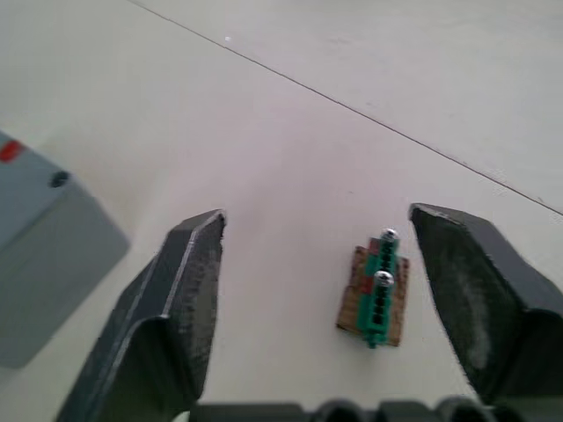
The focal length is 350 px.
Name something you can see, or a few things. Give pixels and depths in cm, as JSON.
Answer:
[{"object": "green terminal block", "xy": [376, 297], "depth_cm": 15.3}]

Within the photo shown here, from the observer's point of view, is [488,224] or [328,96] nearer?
[488,224]

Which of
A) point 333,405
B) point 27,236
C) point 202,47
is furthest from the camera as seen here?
point 202,47

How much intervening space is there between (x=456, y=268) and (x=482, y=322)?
13 mm

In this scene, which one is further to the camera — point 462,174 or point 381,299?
point 462,174

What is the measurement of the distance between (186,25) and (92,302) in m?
0.26

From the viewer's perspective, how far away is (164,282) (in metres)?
0.06

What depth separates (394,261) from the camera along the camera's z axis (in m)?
0.16

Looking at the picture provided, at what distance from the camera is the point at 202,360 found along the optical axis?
0.239ft

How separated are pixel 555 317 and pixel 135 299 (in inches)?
2.84

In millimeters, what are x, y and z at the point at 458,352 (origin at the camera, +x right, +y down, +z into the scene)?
(40, 32, 75)

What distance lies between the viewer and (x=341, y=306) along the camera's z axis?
160 mm

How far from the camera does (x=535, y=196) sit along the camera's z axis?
0.671 ft

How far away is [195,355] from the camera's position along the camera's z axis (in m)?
0.07

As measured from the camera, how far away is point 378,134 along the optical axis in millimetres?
235

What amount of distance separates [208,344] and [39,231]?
99mm

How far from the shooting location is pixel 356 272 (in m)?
0.17

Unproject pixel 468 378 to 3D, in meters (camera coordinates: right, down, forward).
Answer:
(0.040, 0.037, 0.072)
